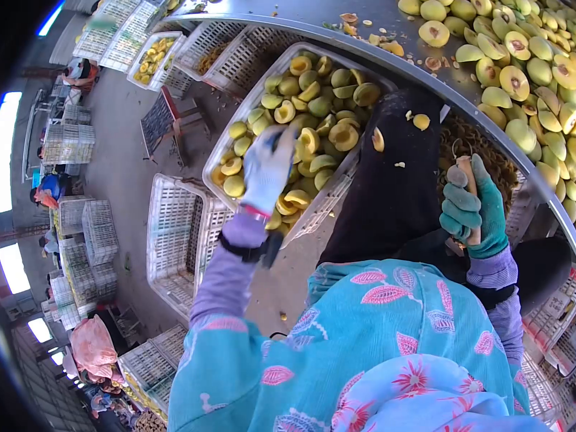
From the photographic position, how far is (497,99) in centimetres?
20.5

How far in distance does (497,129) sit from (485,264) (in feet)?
0.71

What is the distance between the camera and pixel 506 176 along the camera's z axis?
0.38 metres

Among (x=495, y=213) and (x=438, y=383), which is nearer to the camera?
(x=438, y=383)

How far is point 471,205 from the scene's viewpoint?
0.629ft

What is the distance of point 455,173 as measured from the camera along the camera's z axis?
0.683ft

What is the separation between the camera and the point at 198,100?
94.0 cm

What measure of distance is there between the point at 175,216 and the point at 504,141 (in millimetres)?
1082

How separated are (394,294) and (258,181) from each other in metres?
0.23

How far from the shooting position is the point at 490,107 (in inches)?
8.58

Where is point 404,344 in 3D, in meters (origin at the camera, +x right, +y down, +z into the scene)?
(0.099, 0.114, 0.150)

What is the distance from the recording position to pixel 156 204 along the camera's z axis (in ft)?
2.52

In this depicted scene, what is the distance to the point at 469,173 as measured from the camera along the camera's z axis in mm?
201

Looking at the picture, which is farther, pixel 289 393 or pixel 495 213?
pixel 495 213

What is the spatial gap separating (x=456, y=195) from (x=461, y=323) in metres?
0.15

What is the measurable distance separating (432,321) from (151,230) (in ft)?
3.08

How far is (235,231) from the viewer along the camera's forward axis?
29.8 cm

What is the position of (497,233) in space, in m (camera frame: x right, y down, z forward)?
(0.270, 0.021, 0.189)

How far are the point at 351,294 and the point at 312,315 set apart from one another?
50mm

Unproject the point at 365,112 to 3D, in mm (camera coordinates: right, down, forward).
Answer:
(183, -258, 477)
